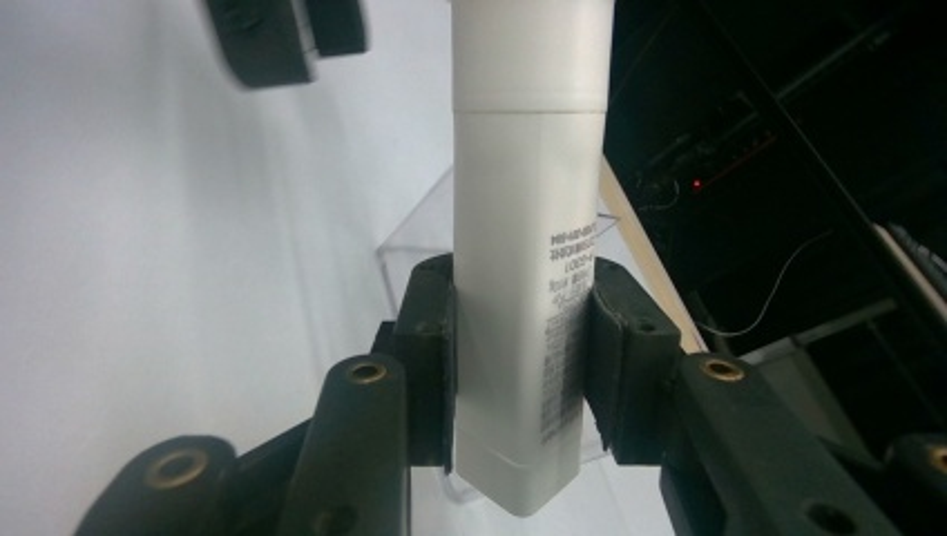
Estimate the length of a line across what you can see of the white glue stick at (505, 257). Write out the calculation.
Physical size ≈ 2.5 cm
Edges: (454, 257), (592, 257)
Size in pixels = 592 - 454 = 138 px
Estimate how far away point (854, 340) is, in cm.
159.2
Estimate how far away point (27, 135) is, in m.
0.172
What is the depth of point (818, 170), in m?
0.982
